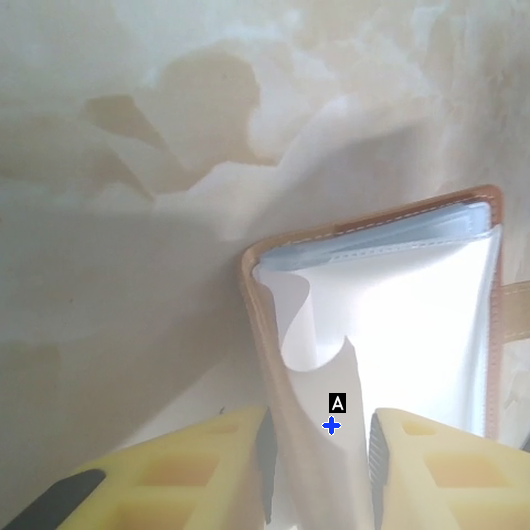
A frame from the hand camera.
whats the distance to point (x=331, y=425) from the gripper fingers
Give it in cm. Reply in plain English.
0.5 cm, roughly.
